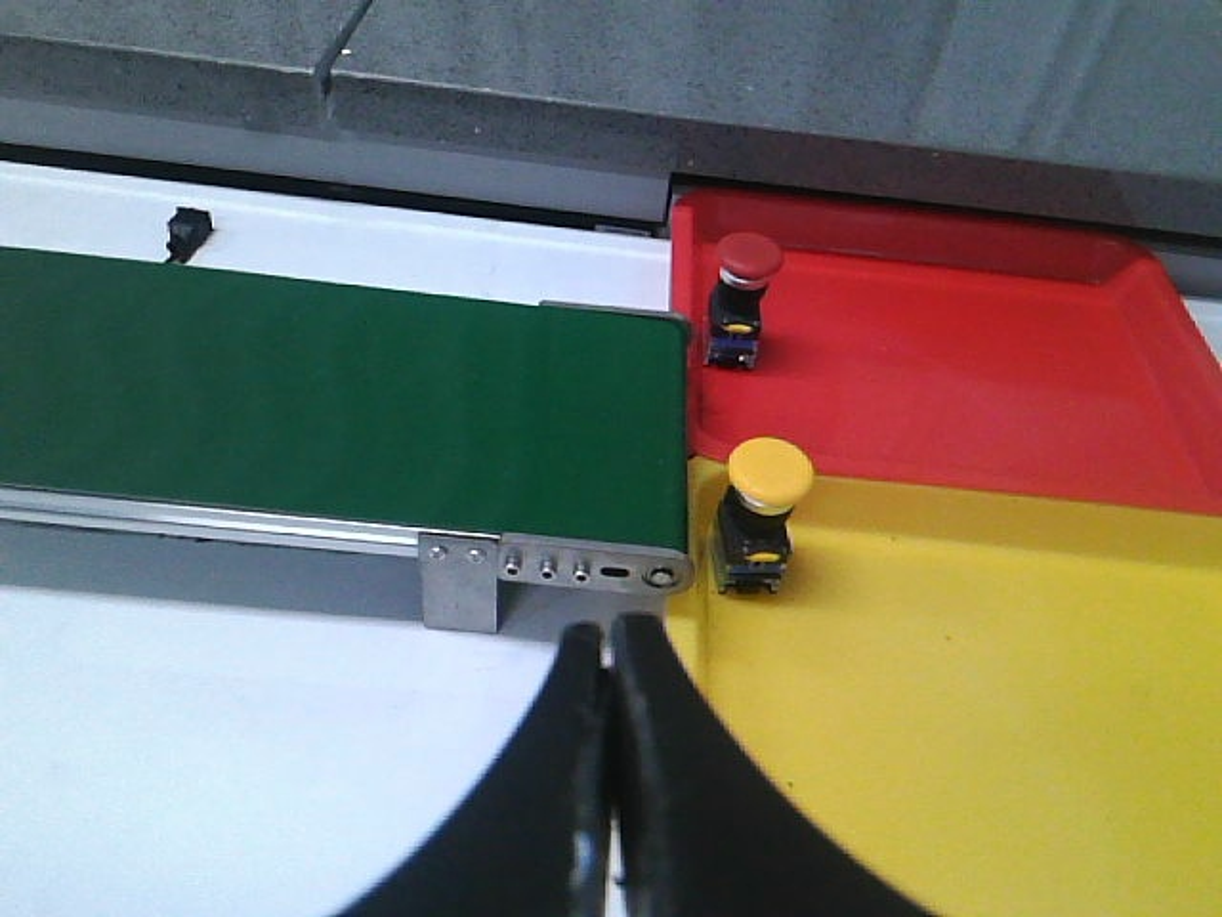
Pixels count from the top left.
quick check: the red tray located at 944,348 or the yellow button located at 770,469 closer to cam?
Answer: yellow button
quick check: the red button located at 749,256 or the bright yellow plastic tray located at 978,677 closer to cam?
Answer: bright yellow plastic tray
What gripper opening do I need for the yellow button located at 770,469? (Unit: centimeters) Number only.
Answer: 4
